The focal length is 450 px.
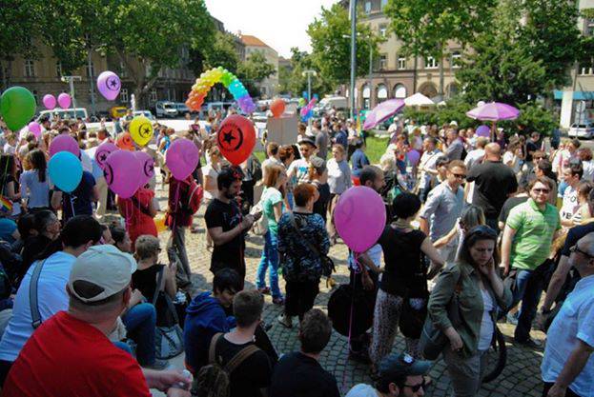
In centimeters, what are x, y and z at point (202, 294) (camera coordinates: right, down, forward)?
(-68, 69, 327)

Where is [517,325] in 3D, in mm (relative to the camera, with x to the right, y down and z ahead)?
(2342, 1348, 4812)

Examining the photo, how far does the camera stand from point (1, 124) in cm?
1280

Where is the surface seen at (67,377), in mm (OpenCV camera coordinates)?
(-830, 648, 1636)

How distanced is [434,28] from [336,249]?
102ft

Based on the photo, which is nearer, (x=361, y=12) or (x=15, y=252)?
(x=15, y=252)

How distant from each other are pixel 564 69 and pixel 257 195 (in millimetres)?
35385

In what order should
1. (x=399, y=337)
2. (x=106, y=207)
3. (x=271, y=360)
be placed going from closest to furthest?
(x=271, y=360)
(x=399, y=337)
(x=106, y=207)

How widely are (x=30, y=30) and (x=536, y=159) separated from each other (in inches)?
1731

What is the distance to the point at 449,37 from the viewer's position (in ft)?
112

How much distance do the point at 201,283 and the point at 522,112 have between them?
45.0 feet

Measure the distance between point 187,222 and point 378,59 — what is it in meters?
55.0

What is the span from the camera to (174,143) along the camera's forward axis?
19.4 feet

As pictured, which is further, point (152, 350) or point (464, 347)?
point (152, 350)

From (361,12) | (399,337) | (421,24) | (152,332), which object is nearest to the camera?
(152,332)

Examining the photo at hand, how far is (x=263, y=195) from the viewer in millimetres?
5504

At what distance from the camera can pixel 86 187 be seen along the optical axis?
6.25 meters

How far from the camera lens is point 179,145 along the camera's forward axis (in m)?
5.88

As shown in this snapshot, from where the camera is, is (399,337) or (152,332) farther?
(399,337)

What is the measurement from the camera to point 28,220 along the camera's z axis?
4.39m

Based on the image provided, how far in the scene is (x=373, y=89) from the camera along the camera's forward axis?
58625 millimetres

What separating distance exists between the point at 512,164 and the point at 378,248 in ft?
19.3

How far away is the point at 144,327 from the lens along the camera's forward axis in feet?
12.5
